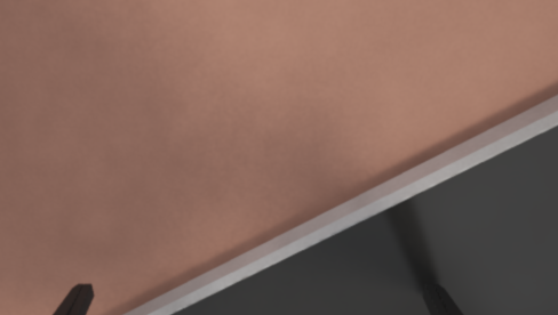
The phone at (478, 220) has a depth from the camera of 0.10 m.
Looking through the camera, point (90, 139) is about 0.10 m away.
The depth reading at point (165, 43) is 0.09 m.
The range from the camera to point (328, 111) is 0.10 m.
